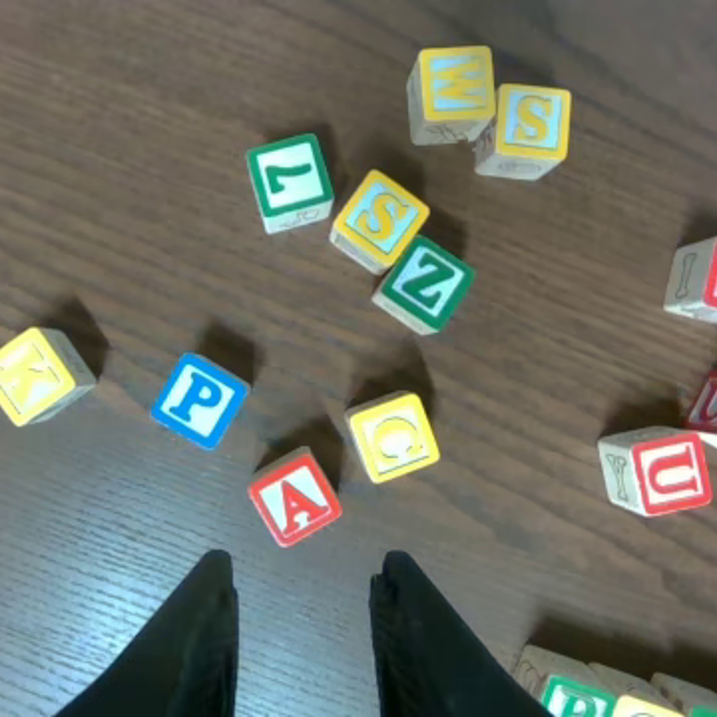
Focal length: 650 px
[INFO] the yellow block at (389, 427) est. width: 31 mm
